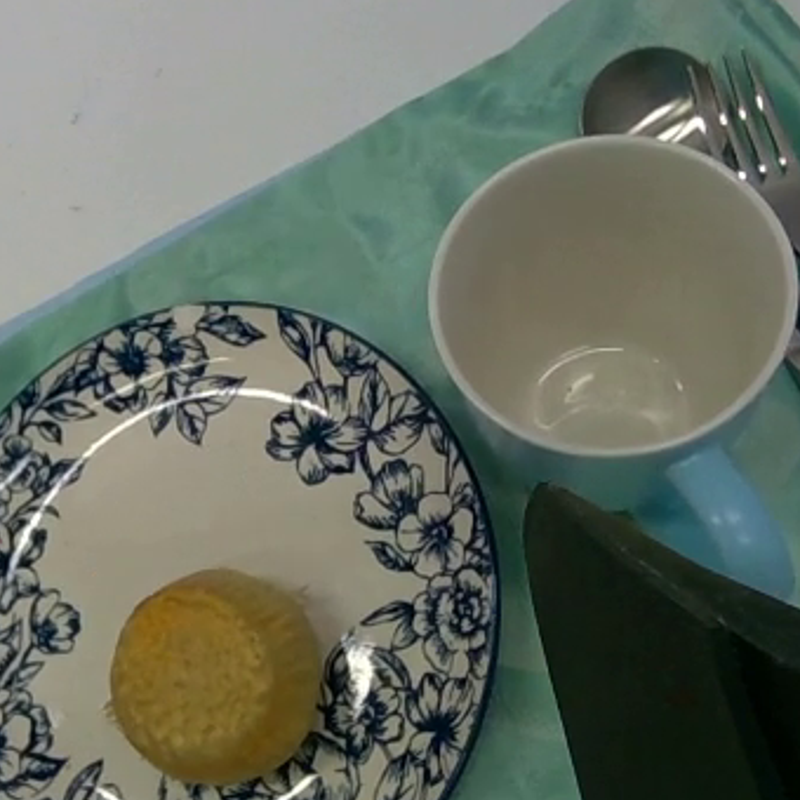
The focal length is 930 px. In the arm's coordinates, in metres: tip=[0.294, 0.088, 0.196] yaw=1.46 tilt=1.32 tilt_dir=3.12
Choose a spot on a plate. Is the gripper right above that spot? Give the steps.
Plate: at (335, 410)
Going straight down, the gripper lands at: (454, 654)
Offset right in the picture ≈ -0.035 m
Offset up in the picture ≈ 0.085 m
Picture right, in the arm's axes = (cos(yaw), sin(yaw)) = (cos(1.46), sin(1.46)) = (0.111, 0.994)
Picture up, in the arm's axes = (-sin(yaw), cos(yaw)) = (-0.994, 0.111)
Move = offset right × picture right + offset up × picture up = -0.035 × (0.111, 0.994) + 0.085 × (-0.994, 0.111) = (-0.088, -0.025) m
Target = tip + move = (0.294, 0.088) + (-0.088, -0.025) = (0.206, 0.063) m
Length of the move = √((-0.088)² + (-0.025)²) = 0.091 m
Lined up (within 0.02 m)? 0.091 ≥ 0.02, so no
